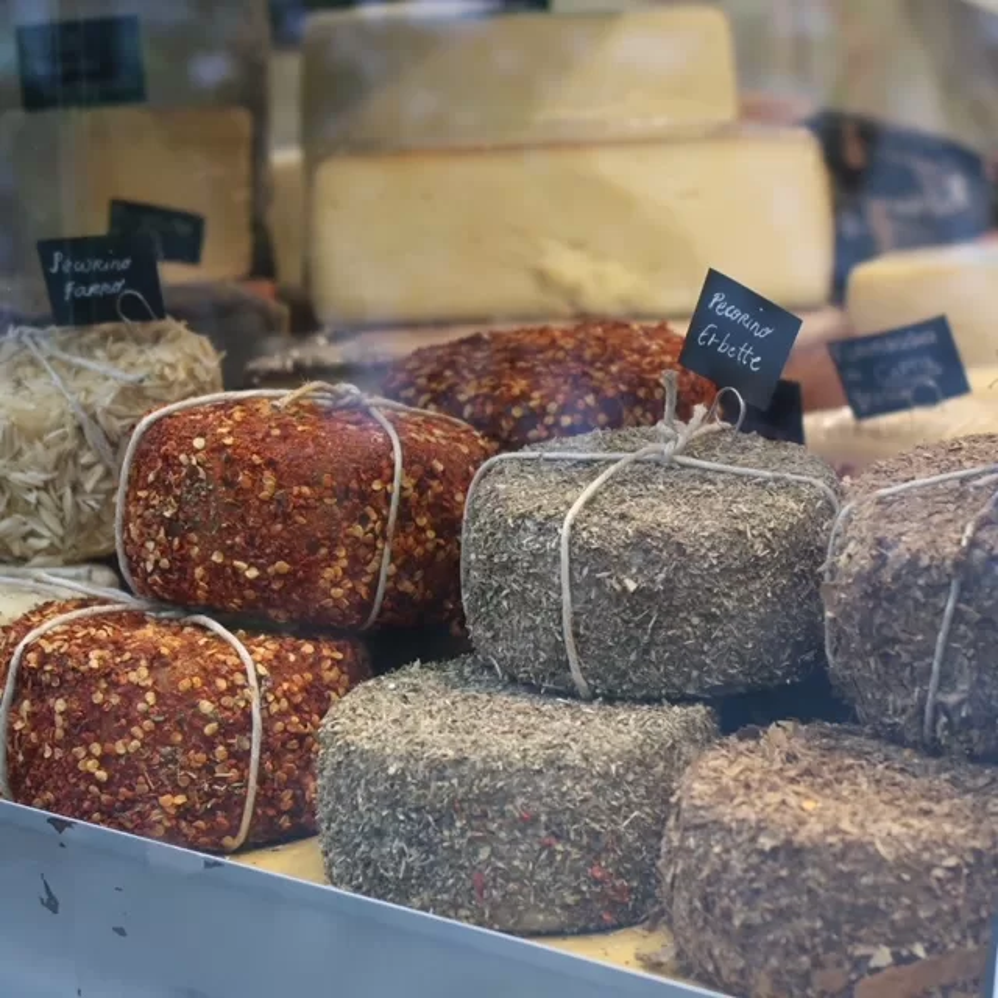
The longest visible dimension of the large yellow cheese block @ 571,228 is 0.33 m.
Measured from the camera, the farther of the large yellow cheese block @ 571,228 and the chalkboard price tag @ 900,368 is the large yellow cheese block.
